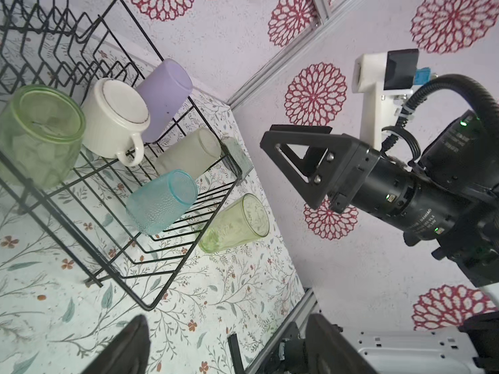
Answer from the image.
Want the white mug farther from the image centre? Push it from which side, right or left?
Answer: right
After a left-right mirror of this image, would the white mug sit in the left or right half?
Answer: right
